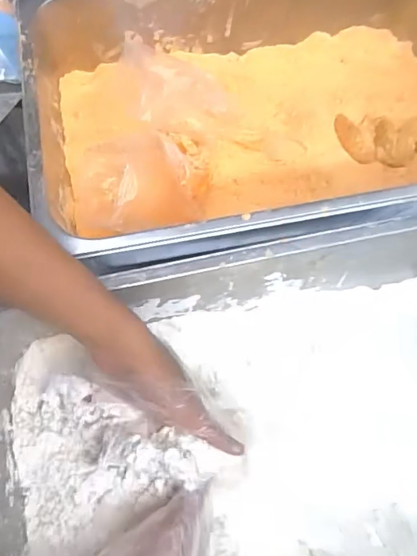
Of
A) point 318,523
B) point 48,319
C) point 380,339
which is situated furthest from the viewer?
point 380,339

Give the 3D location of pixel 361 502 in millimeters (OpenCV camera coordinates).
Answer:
(142, 208, 517)

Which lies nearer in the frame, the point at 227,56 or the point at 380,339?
the point at 380,339

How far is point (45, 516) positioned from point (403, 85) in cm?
64.9

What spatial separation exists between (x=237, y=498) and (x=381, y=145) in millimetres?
438

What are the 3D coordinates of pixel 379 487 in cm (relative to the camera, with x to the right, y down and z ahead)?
(16.1, 19.7, 52.3)

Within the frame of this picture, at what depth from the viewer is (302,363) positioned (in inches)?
21.73

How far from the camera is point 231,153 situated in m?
0.613

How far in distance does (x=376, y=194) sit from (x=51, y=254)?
295 millimetres

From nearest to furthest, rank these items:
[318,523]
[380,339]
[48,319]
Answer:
[48,319] → [318,523] → [380,339]

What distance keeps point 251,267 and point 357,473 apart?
0.798 feet

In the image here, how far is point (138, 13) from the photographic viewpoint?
551 millimetres

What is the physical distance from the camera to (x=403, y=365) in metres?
0.564

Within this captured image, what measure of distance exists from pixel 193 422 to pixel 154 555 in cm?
9.0

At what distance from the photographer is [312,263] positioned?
46.9 cm

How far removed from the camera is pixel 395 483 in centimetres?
52.6

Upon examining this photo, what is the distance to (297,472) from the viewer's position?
1.717 ft

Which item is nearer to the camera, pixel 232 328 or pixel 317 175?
pixel 232 328

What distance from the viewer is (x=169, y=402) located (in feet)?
1.255

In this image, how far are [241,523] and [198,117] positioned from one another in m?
0.442

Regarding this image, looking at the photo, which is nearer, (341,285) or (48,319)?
(48,319)

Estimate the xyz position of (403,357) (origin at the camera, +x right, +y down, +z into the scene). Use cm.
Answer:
(20.7, 7.9, 56.6)

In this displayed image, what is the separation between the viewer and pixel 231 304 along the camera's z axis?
51.8cm
